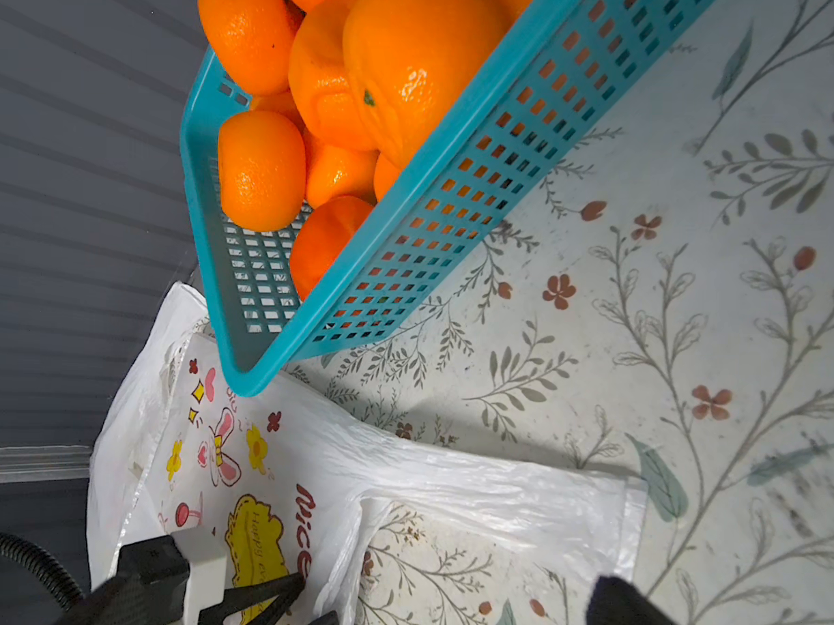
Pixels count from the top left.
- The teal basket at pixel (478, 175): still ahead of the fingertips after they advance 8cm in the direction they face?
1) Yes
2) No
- 1
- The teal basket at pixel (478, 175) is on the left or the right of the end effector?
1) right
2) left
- 1
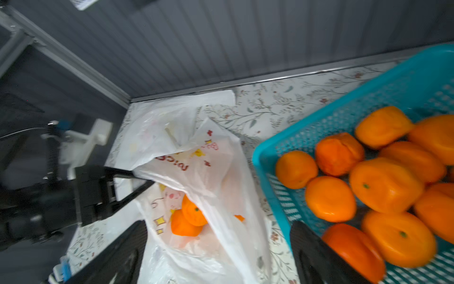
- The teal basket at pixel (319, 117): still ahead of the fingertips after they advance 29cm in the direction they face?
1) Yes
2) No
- 2
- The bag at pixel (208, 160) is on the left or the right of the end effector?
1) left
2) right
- 1
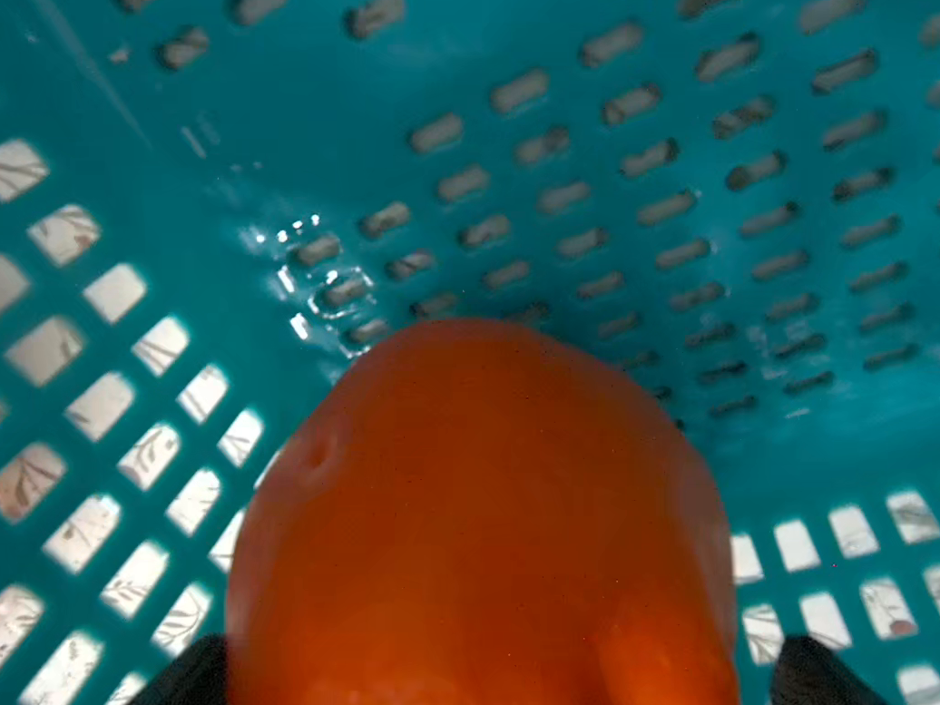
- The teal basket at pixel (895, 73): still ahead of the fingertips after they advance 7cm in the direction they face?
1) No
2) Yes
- 1
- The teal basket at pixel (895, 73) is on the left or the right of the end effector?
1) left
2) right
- 2
